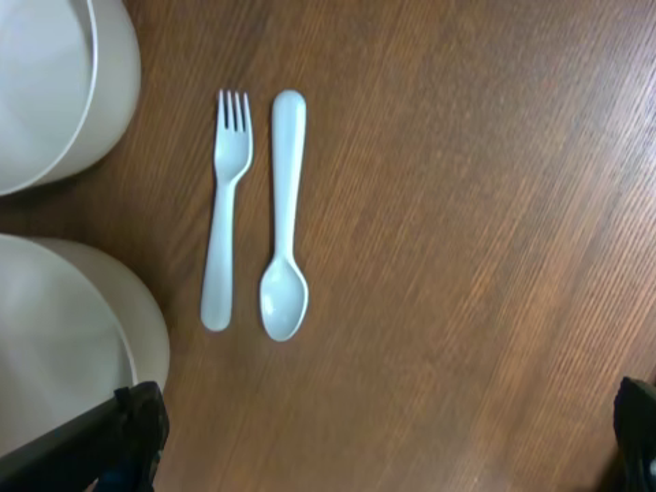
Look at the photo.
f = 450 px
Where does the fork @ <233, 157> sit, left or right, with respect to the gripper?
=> left
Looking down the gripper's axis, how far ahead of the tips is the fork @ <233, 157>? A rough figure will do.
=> 0.22 metres
